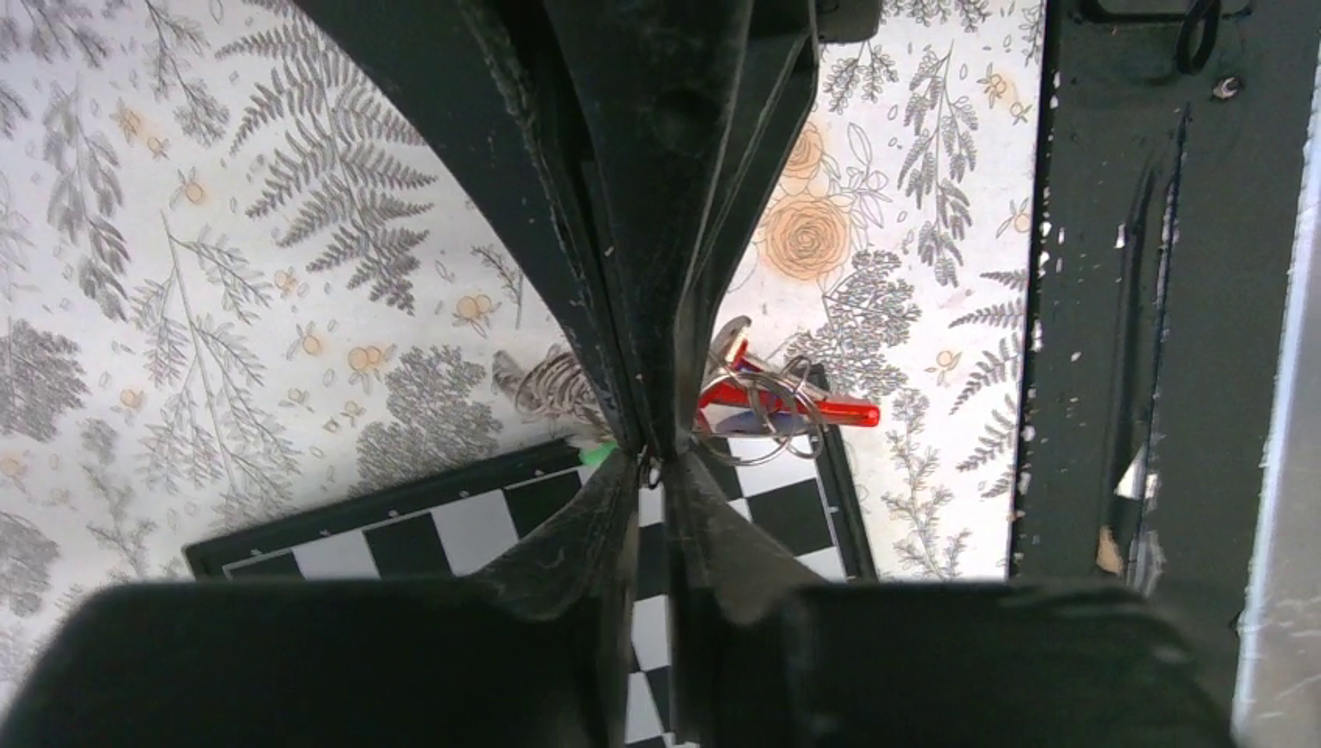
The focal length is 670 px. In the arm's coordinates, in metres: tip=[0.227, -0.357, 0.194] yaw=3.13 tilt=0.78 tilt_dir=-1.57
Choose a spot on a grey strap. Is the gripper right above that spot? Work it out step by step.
Grey strap: at (547, 382)
Spot straight below the gripper: (653, 465)
Error right in the image ≈ -0.055 m
Error up in the image ≈ 0.000 m
Image right, in the arm's axes = (cos(yaw), sin(yaw)) = (cos(3.13), sin(3.13)) = (-1.000, 0.012)
Image up, in the arm's axes = (-sin(yaw), cos(yaw)) = (-0.012, -1.000)
Move = error right × image right + error up × image up = -0.055 × (-1.000, 0.012) + 0.000 × (-0.012, -1.000) = (0.055, -0.001) m
Goal = tip + move = (0.227, -0.357) + (0.055, -0.001) = (0.282, -0.358) m
Length of the move = √(0.055² + (-0.001)²) = 0.055 m
Lined up (within 0.02 m)? 0.055 ≥ 0.02, so no
